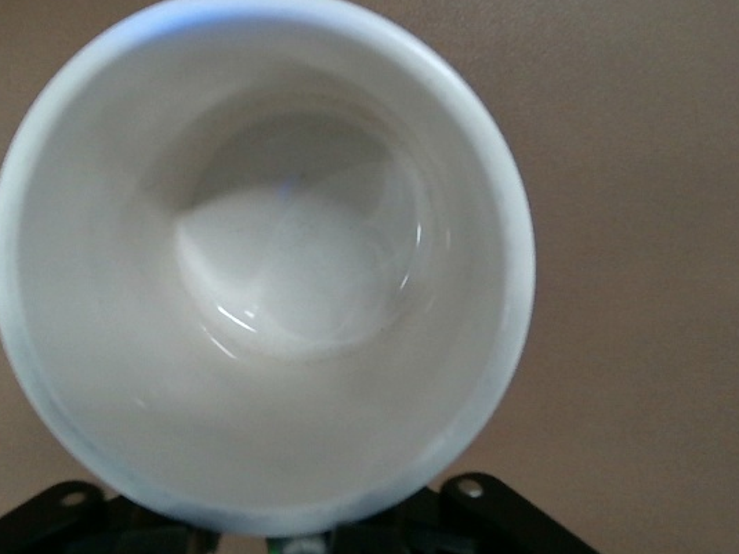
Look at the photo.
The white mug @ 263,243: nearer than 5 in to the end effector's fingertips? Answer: yes
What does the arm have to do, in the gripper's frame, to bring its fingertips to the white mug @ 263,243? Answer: left by 0.2 in, up by 2.2 in, forward by 0.3 in
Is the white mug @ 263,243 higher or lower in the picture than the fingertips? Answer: higher
